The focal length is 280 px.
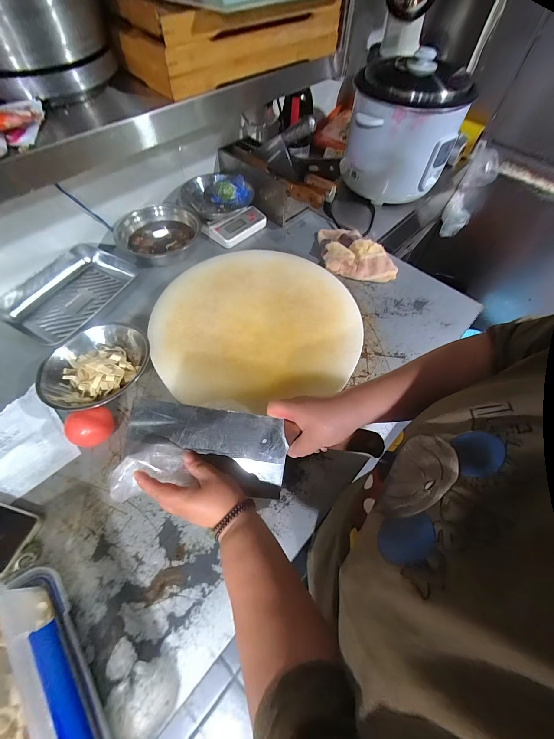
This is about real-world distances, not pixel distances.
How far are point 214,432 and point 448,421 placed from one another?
0.264 metres

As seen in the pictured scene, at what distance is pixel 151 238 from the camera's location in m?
0.737

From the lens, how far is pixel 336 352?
1.778 feet

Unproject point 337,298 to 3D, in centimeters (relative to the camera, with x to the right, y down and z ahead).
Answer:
(12.8, -15.0, 59.3)

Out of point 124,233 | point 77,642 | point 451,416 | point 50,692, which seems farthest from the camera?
point 124,233

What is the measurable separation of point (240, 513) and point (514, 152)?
140.0cm

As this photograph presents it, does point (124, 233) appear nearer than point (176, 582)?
No

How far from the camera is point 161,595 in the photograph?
1.277 ft

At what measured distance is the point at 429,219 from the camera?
1.107 metres

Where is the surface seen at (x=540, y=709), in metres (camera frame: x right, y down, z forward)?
(0.096, 0.124, 0.103)

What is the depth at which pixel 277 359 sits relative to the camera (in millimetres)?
526

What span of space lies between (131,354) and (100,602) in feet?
1.314

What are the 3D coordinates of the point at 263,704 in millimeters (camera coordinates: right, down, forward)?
(-10, 234, 197)

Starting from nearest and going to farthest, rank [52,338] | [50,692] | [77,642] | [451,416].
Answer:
[451,416], [50,692], [77,642], [52,338]

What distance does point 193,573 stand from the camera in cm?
40.3

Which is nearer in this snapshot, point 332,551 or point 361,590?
point 361,590

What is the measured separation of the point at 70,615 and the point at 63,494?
0.162 m

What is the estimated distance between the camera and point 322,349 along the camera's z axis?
544 millimetres

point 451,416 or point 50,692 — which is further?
point 50,692

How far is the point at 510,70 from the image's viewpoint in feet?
2.769

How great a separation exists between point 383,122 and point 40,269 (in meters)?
0.882

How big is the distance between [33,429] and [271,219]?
756mm

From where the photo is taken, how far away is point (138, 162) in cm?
70.1
